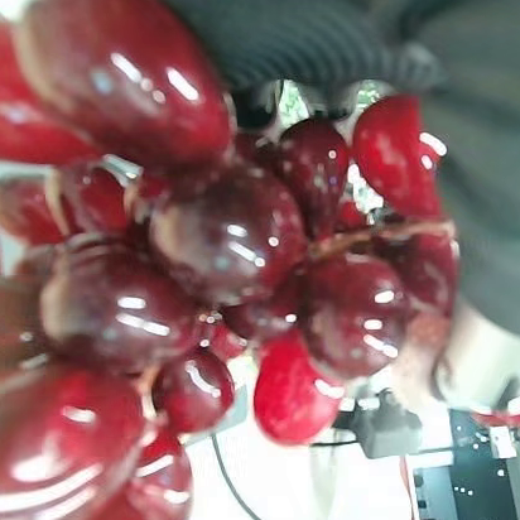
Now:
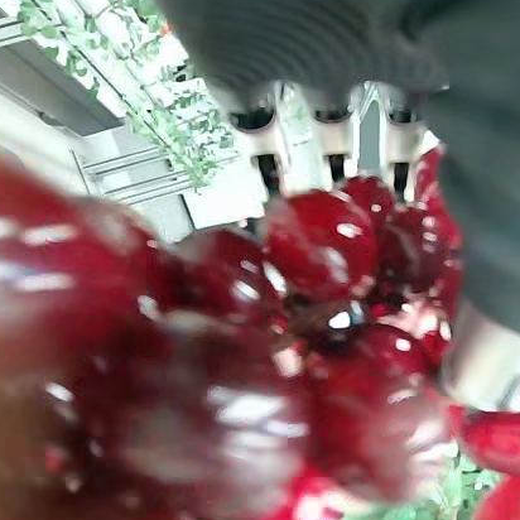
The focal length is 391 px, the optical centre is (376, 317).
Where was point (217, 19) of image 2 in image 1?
moved
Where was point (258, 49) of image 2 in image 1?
on the gripper
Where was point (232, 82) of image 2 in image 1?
on the gripper
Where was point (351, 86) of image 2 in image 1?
on the gripper
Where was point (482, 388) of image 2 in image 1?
on the gripper
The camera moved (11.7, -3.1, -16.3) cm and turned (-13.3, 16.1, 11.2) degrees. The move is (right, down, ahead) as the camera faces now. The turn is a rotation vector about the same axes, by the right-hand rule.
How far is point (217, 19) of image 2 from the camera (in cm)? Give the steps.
In image 1: it moved, so can't triangulate
Depth by eye ~ 6.4 cm
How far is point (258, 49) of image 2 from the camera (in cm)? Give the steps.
In image 1: it moves with the camera, so can't triangulate
Depth by eye ~ 6.9 cm
